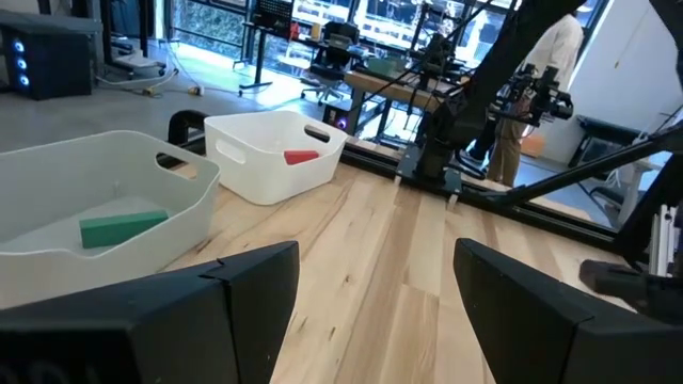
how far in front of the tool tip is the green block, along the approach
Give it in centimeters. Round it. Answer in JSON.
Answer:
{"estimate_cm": 19}
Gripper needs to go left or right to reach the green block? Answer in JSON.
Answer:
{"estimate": "left"}
